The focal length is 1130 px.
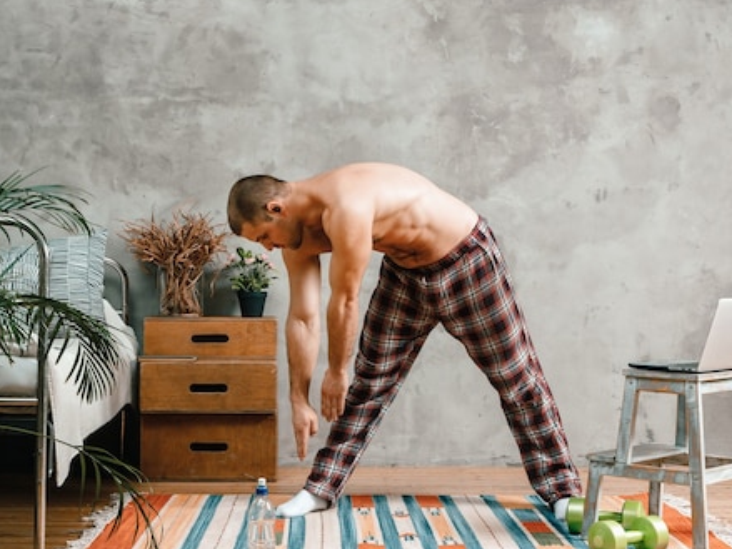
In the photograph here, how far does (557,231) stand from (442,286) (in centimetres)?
151

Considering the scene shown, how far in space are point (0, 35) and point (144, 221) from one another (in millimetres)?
1028

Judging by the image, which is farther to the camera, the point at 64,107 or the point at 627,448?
the point at 64,107

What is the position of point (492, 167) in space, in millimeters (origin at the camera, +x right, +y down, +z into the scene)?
(558, -471, 5003)

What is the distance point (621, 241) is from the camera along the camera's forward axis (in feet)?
16.5

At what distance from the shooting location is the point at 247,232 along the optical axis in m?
3.39

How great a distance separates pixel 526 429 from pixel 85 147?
2.35m

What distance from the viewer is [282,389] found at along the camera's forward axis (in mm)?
4944

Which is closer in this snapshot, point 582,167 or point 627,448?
point 627,448

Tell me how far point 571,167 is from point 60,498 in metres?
2.57

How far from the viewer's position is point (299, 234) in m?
3.45

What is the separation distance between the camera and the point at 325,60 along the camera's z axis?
4972 millimetres

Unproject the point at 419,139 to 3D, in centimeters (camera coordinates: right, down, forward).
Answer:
(23, -60, 499)

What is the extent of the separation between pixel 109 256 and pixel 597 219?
2155 millimetres

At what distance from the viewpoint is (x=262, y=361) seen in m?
4.44

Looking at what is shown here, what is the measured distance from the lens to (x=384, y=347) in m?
3.82

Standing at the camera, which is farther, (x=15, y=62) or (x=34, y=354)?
(x=15, y=62)

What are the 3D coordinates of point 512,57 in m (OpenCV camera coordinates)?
(0.65, -0.96, 5.02)

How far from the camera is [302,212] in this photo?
3.42 meters

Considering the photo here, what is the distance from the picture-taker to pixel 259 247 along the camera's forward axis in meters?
4.97

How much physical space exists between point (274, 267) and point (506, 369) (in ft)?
4.90
